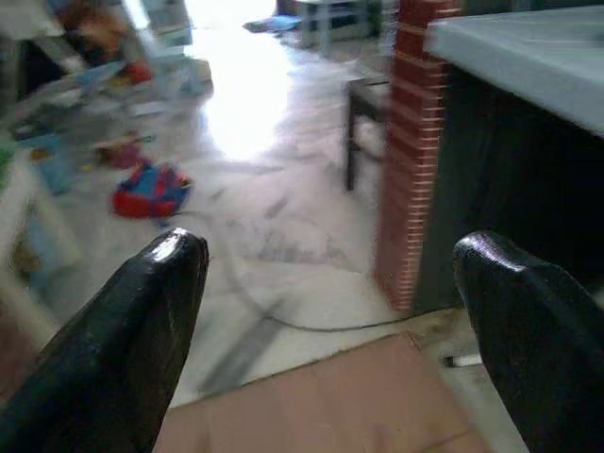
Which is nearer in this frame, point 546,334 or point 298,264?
point 546,334

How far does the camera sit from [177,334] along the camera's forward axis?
83mm

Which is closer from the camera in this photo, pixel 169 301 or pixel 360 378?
pixel 169 301

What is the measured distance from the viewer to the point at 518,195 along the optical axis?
814mm

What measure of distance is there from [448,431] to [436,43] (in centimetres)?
76.0

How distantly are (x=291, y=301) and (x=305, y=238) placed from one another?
269mm

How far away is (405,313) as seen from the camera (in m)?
1.008

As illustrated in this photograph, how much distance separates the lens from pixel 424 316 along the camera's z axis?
3.375 ft

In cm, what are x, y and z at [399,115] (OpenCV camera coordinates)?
(19.7, -21.5, 76.4)

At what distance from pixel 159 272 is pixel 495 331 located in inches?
2.79

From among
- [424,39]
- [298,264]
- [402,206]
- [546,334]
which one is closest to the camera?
[546,334]

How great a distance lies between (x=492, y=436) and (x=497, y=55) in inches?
29.76

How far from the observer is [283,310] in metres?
1.066

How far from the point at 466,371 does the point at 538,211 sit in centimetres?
40.4

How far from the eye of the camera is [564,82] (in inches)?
14.71

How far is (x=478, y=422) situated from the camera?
82.6 cm

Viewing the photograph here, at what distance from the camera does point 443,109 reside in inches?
26.00

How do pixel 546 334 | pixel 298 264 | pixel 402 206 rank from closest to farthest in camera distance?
pixel 546 334 → pixel 402 206 → pixel 298 264

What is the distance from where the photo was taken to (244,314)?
106.2cm

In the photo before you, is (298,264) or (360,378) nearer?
(360,378)

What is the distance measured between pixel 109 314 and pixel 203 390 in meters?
0.941

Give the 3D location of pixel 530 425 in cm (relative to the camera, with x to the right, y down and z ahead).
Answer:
(4.4, 3.8, 7.3)

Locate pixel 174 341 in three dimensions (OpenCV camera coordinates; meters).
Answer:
(-0.026, 0.025, 0.080)
